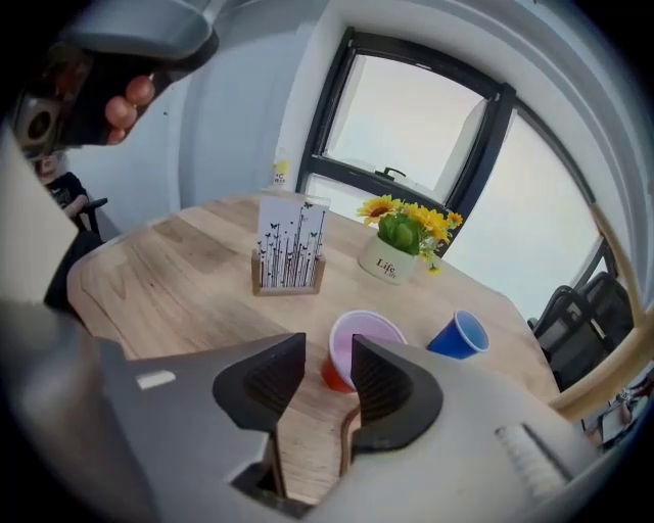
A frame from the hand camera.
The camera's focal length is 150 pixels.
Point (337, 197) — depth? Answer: I'd say 0.908 m.
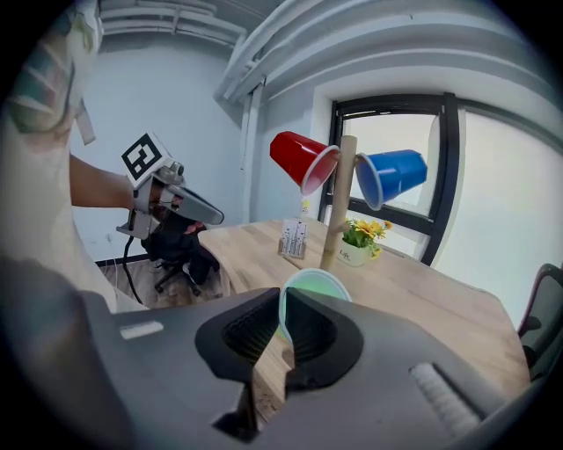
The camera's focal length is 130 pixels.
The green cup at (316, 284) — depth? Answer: I'd say 0.129 m.
